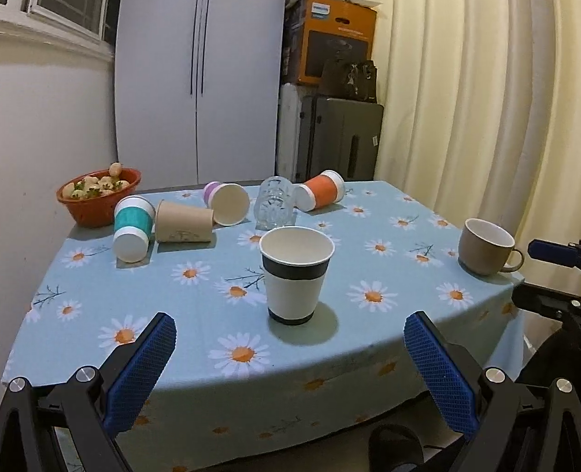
Q: Does the spot at <468, 206> or the spot at <418, 126> sit farther from the camera?
A. the spot at <468, 206>
B. the spot at <418, 126>
A: B.
Q: closer one? the spot at <154, 80> / the spot at <92, 364>
A. the spot at <154, 80>
B. the spot at <92, 364>
A: B.
Q: Which one is closer to the lens, the spot at <247, 62> or the spot at <410, 443>, in this image?
A. the spot at <247, 62>
B. the spot at <410, 443>
A: B.
Q: Is the spot at <247, 376> less than 20 inches from the camera?
A. No
B. Yes
A: B.
Q: Work out how far the spot at <92, 364> is from the spot at <418, 126>.
A. 28.1 inches
B. 53.9 inches
A: B.
